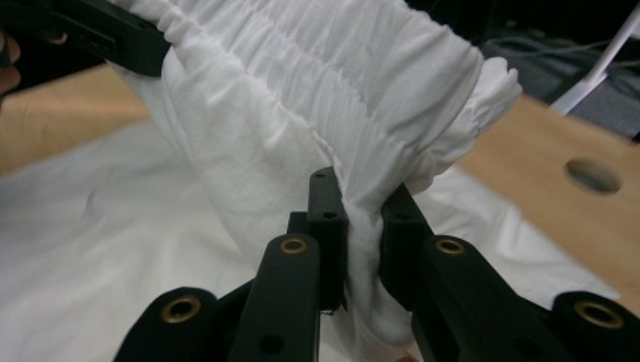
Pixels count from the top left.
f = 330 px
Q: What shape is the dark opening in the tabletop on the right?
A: Round
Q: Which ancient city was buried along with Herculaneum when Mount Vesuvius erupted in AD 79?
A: Pompeii
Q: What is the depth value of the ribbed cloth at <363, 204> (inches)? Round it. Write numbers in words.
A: three inches
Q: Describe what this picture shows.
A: A black gripper pinches a gathered white cloth above a wooden table, while another black tool holds the cloth at the upper left.
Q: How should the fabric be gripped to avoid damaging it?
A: Gently, without yanking or tearing it
